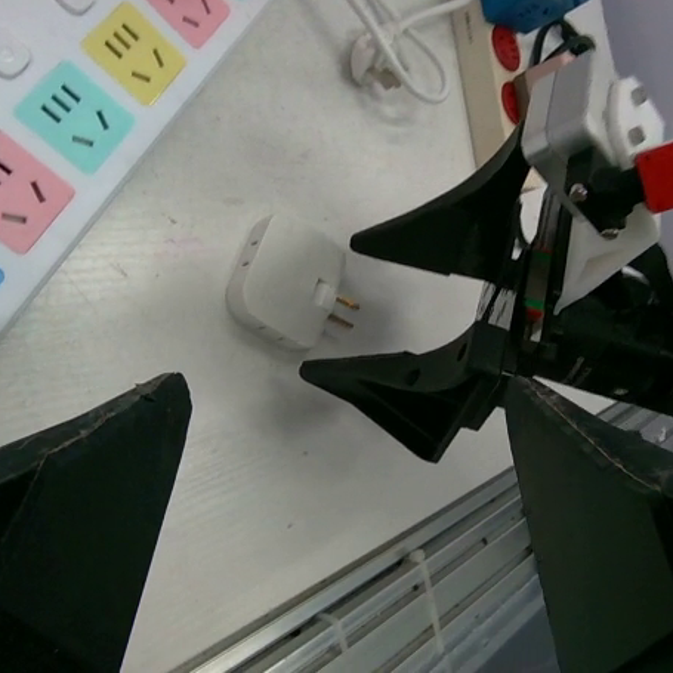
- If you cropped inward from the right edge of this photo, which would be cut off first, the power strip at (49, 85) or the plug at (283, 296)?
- the plug
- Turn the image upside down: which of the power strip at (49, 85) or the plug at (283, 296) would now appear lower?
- the power strip
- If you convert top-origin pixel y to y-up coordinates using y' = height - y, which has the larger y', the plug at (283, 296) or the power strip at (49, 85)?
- the power strip
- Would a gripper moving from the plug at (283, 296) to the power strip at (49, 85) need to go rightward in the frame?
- no
